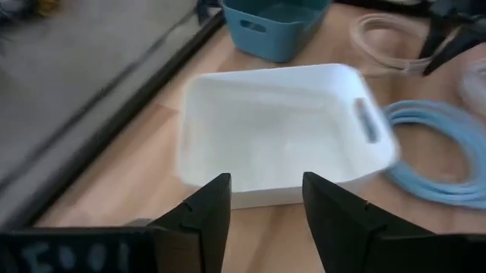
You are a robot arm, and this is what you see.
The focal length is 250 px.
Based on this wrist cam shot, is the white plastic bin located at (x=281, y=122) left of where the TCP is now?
no

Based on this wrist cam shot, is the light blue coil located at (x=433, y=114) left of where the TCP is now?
no

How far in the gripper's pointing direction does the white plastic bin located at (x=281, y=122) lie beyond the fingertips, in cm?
Around 22.1 cm to go.

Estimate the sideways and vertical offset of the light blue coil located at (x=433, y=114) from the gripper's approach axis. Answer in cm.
Move 23.1 cm right and 2.1 cm down.

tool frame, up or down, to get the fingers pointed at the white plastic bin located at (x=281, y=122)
It's down in the gripper's frame.

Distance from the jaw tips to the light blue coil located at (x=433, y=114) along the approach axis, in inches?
That'd be 8.3 in.

